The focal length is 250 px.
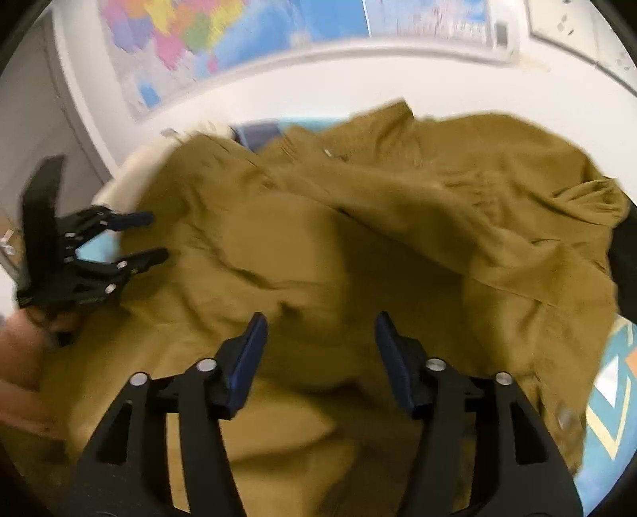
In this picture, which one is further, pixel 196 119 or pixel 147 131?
pixel 147 131

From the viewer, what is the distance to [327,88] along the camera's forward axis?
0.259 metres

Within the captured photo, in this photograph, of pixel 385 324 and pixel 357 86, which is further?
pixel 357 86

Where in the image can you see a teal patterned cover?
(609, 434)

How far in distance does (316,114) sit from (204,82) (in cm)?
25.9

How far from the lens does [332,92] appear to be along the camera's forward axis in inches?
10.27

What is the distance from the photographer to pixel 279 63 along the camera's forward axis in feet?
0.849

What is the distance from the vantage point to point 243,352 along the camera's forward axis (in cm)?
7.8

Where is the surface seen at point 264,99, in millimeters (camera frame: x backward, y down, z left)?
(-316, -244, 86)

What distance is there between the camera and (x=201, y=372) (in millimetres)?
64

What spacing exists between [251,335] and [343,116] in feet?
0.938

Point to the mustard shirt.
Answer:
(358, 247)

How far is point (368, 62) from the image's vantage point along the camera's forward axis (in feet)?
0.686

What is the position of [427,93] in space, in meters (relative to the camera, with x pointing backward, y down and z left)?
(-0.203, -0.176, -0.116)

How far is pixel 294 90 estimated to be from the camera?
0.282 m

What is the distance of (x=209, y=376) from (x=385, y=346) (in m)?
0.064

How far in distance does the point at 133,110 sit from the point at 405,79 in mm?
825

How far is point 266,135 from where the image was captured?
34.0cm

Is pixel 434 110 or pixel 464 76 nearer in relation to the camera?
pixel 464 76
